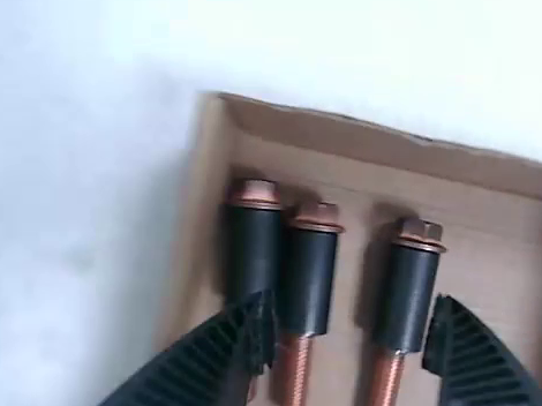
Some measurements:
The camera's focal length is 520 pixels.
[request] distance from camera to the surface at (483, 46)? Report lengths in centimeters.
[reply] 17.8cm.
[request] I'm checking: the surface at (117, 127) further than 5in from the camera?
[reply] Yep.
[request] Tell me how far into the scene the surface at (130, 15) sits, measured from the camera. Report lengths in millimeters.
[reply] 180mm.
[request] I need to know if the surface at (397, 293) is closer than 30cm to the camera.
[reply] Yep.
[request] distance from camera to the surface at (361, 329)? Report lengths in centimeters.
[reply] 17.8cm.
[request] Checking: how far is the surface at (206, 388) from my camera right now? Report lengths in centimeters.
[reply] 9.6cm.
